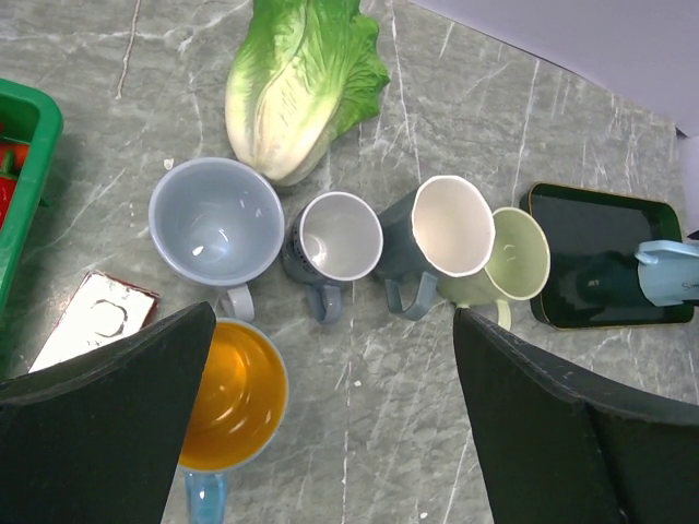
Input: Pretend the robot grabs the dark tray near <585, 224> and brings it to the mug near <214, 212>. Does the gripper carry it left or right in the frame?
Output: Left.
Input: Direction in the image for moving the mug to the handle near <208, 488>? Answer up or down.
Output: Down.
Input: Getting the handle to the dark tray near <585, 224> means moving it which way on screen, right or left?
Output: Right.
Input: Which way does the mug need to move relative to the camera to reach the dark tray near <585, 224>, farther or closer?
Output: Farther.
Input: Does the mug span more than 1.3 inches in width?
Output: Yes.
